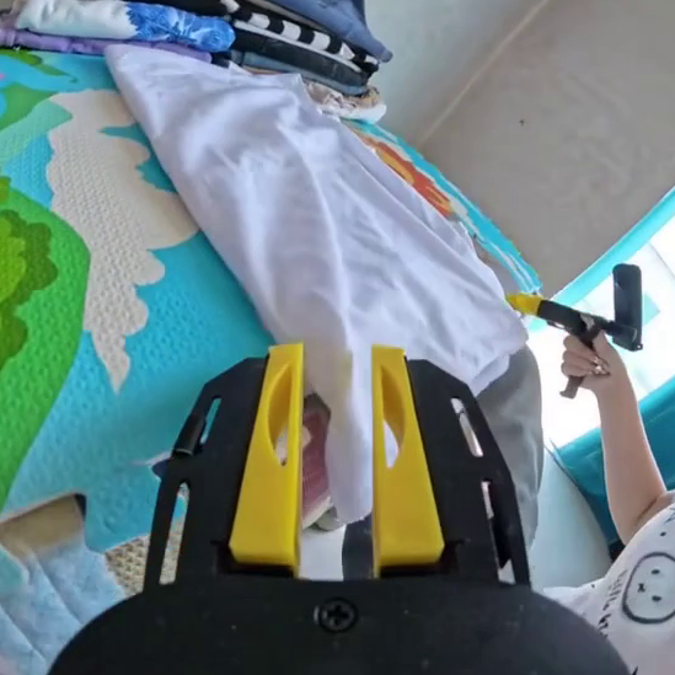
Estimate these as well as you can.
Now determine: point (x=149, y=178) or point (x=403, y=62), which is farther from the camera?
a) point (x=149, y=178)
b) point (x=403, y=62)
b
Is point (x=166, y=149) more than 17 inches from where the picture was taken?
a) Yes
b) No
b
Less than 20 inches from the camera: is that where point (x=601, y=257) is?
a) Yes
b) No
b
Roughly how far is point (x=75, y=424) from point (x=166, y=149) in the actual scene?
a) 23.8 inches
b) 10.2 inches
c) 36.3 inches
d) 15.6 inches
b
Distance from camera: which is greater, point (x=154, y=207) or point (x=75, y=424)?
a) point (x=154, y=207)
b) point (x=75, y=424)
a
How far from the camera would you say point (x=574, y=73) is?
a) 122.1 inches
b) 47.0 inches
c) 75.8 inches
b
